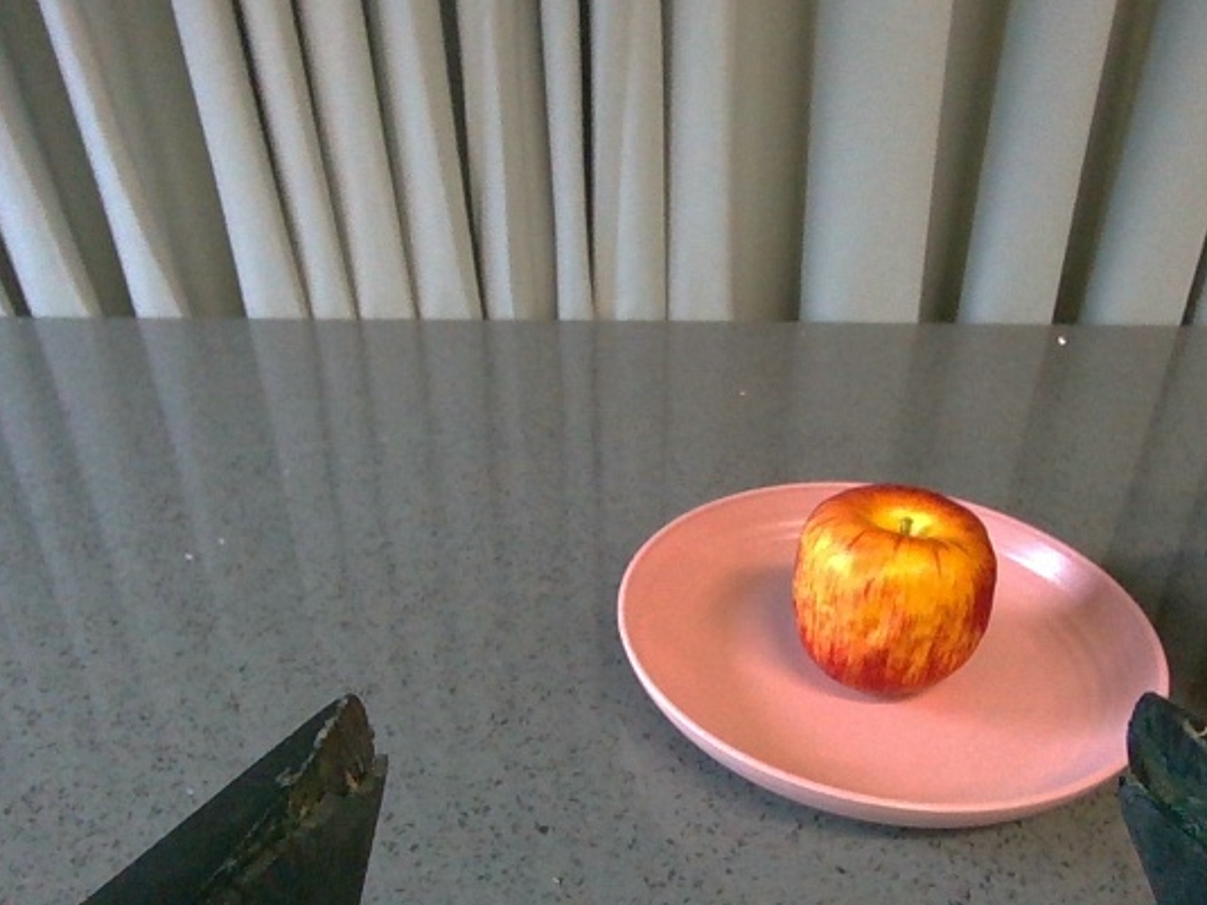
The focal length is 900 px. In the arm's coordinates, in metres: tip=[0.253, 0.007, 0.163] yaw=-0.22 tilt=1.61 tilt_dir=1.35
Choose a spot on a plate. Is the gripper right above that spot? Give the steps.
Plate: at (711, 644)
Spot straight below the gripper: below the image
Offset right in the image ≈ 0.017 m
Offset up in the image ≈ 0.206 m
Image right, in the arm's axes = (cos(yaw), sin(yaw)) = (cos(-0.22), sin(-0.22)) = (0.976, -0.218)
Image up, in the arm's axes = (-sin(yaw), cos(yaw)) = (0.218, 0.976)
Move = offset right · image right + offset up · image up = 0.017 · (0.976, -0.218) + 0.206 · (0.218, 0.976) = (0.061, 0.197) m
Goal = tip + move = (0.253, 0.007) + (0.061, 0.197) = (0.314, 0.204) m
Length of the move = √(0.061² + 0.197²) = 0.206 m
Lined up (within 0.02 m)? 0.206 ≥ 0.02, so no
